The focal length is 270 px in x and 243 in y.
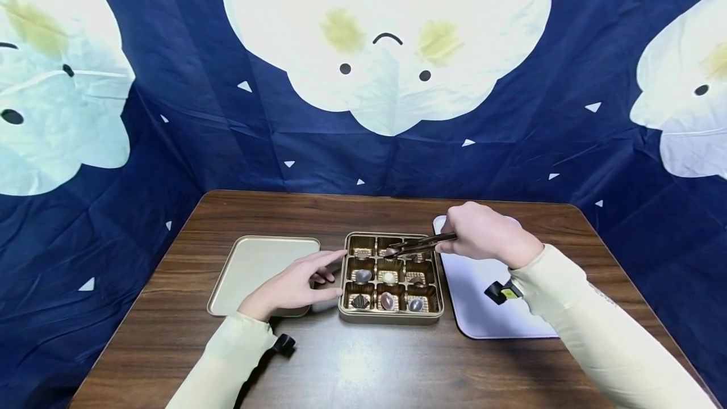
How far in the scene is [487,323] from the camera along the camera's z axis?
1.644 ft

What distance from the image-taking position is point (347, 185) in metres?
0.70

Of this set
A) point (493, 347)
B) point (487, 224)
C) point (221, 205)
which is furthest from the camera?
point (221, 205)

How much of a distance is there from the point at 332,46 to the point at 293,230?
0.42 metres

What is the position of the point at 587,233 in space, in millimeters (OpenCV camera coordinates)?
(539, 84, 670)

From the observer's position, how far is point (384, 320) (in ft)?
1.62

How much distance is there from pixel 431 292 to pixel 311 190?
409 millimetres

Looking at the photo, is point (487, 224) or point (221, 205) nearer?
point (487, 224)

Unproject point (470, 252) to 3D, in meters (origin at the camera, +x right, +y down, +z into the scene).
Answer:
(0.133, 0.074, 0.364)

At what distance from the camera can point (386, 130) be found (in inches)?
21.37

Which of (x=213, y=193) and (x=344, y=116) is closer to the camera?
(x=344, y=116)

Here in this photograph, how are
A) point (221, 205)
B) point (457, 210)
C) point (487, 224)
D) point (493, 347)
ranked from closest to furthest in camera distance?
1. point (487, 224)
2. point (457, 210)
3. point (493, 347)
4. point (221, 205)

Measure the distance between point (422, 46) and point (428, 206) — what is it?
0.43m

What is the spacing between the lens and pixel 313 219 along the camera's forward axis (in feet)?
2.17

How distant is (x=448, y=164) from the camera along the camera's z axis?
0.61m

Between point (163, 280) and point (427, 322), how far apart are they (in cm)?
52.7

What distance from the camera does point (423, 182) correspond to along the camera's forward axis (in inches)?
26.29

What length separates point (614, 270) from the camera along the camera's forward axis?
595 mm

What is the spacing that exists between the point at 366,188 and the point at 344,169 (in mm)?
89

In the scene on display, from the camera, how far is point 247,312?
0.41 m

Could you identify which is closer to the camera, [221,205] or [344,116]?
[344,116]

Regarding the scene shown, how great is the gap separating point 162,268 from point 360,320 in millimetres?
425

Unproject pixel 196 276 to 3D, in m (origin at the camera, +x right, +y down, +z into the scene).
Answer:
(-0.358, 0.164, 0.540)
